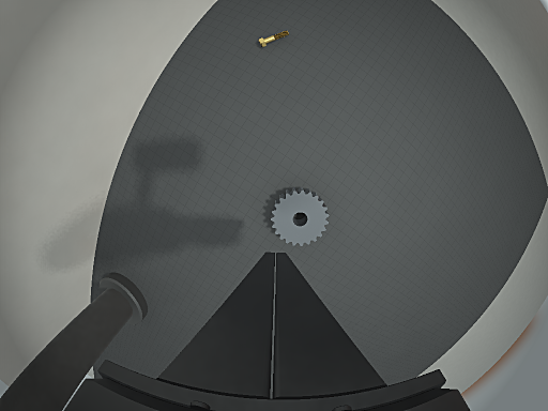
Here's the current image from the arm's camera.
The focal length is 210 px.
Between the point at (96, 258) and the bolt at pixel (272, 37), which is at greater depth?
The point at (96, 258)
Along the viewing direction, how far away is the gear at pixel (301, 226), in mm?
197 mm
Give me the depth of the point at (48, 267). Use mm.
401 mm
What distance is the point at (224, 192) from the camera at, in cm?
21 cm
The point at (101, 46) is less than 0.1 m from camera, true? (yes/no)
No
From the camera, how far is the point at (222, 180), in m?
0.21 m
